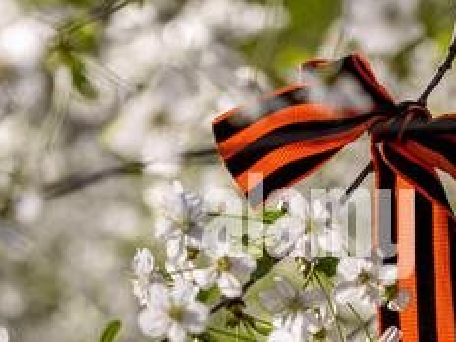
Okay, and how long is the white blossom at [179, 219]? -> 1.0 inches
